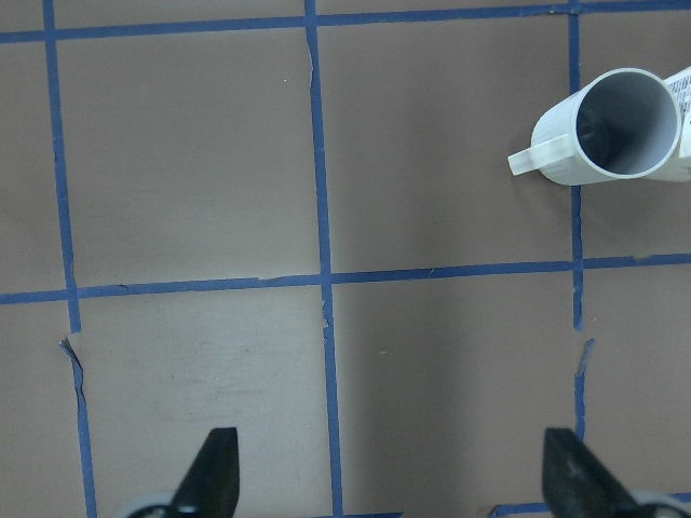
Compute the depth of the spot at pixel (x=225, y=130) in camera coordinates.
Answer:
461 mm
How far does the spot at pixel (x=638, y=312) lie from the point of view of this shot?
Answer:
482 mm
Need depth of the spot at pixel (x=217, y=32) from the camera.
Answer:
452 mm
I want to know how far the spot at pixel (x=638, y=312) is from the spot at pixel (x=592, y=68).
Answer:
233 mm
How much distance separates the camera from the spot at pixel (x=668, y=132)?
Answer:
384 mm
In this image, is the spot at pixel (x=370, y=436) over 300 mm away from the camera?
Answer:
Yep
